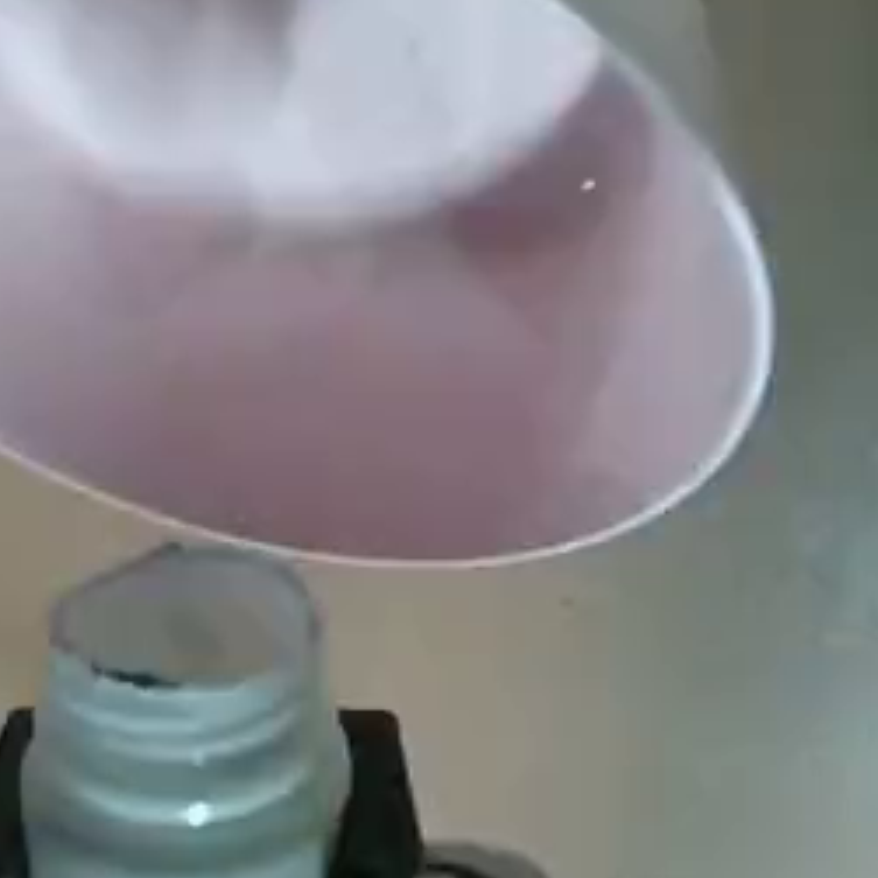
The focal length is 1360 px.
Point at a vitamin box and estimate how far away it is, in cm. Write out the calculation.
Pixel: (176, 862)
Edges: (26, 850), (334, 850)
Span in pixels = 334 - 26 = 308 px
Actual span ≈ 2.8 cm
Depth = focal length × actual span / span in pixels = 1360 × 2.8 / 308 = 12.4 cm
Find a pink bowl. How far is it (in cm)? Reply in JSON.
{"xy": [309, 285], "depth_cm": 20.4}
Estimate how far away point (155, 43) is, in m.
0.19
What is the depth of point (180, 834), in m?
0.12
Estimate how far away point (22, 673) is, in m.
0.52
